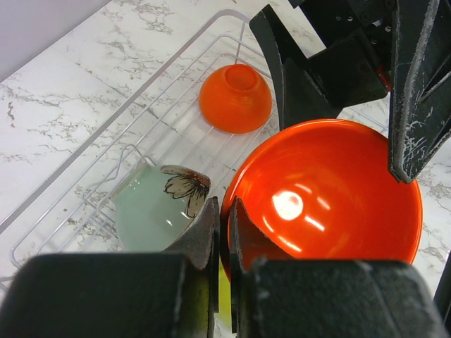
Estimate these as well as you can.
The real width of the orange bowl @ (235,101) is roughly 10.5 centimetres.
From the viewpoint of this photo, the orange bowl @ (235,101) is 37.1 centimetres away.
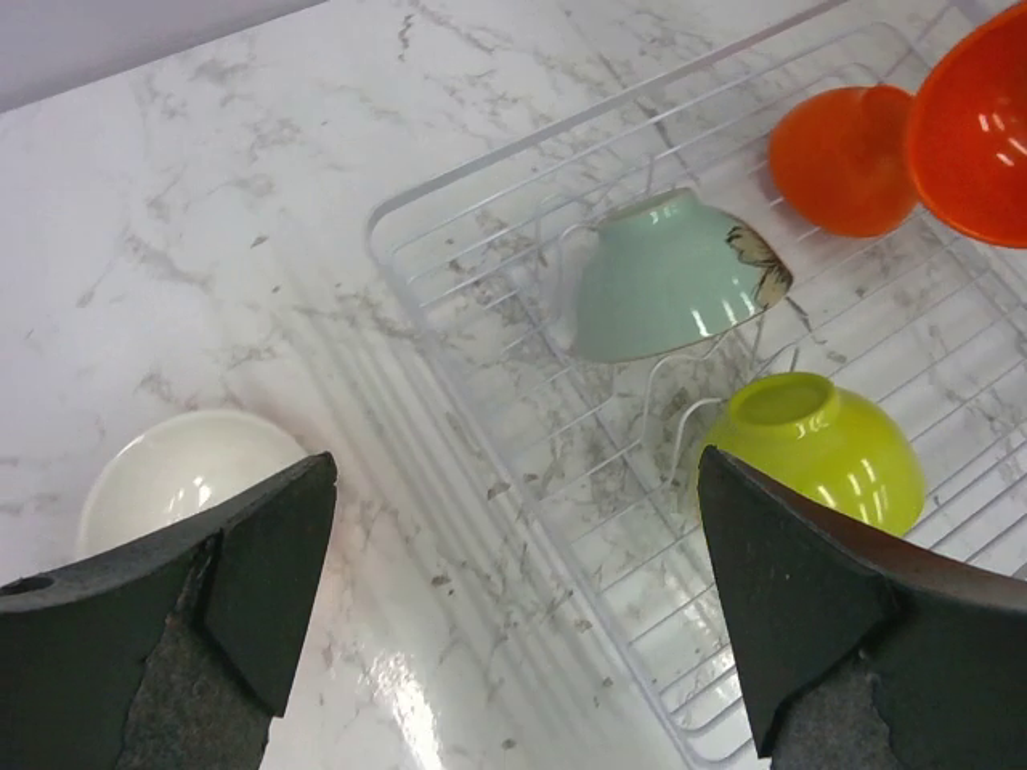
The real width of the pale green bowl @ (679,271) is roughly 9.8 centimetres.
From the viewpoint of this photo, the yellow-green bowl @ (799,429) is 28.7 centimetres away.
